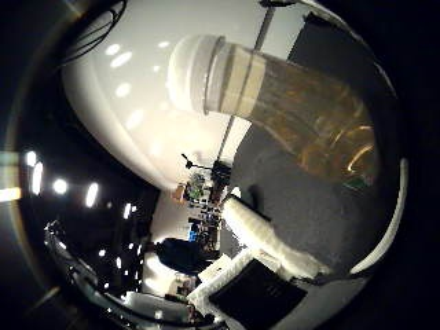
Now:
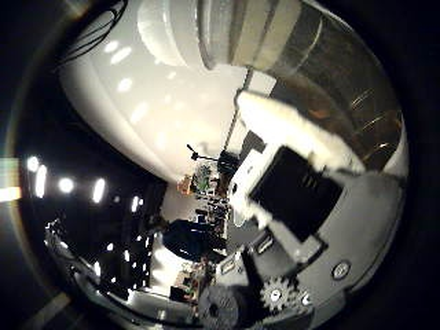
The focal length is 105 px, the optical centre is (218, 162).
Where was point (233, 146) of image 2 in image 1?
[226, 155]
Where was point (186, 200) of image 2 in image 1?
[179, 208]
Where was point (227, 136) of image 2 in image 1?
[220, 147]
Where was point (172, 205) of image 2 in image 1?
[165, 213]
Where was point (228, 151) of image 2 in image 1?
[222, 161]
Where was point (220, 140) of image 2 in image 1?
[214, 150]
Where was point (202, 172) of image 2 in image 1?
[195, 180]
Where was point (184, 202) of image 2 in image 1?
[177, 211]
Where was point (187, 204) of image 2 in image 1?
[180, 212]
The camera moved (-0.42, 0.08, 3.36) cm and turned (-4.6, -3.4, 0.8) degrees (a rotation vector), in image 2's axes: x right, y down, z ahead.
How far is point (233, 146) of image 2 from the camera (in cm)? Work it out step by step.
Match in image 1: (226, 155)
Lens distortion: small
Corrected for the turn = (226, 155) rotated by (4.6, 3.4, -0.8) degrees = (232, 146)
Disparity in x = 232 - 233 = -1 px, too small to triangulate
Estimated depth ≈ 114.0 cm
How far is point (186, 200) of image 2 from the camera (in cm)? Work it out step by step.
Match in image 1: (179, 208)
Lens distortion: small
Corrected for the turn = (179, 208) rotated by (4.6, 3.4, -0.8) degrees = (188, 198)
Disparity in x = 188 - 186 = 2 px, too small to triangulate
Estimated depth ≈ 616.8 cm
